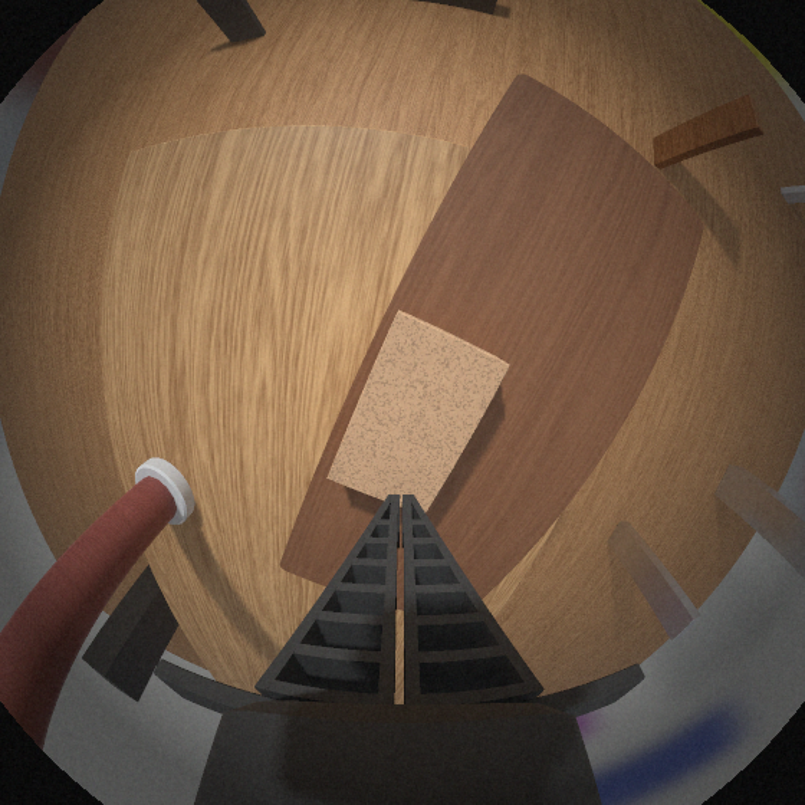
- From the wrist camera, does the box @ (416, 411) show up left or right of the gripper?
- right
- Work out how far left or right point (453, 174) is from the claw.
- 1.7 in to the right
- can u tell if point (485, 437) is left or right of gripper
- right
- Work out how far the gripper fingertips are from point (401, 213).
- 8.5 in
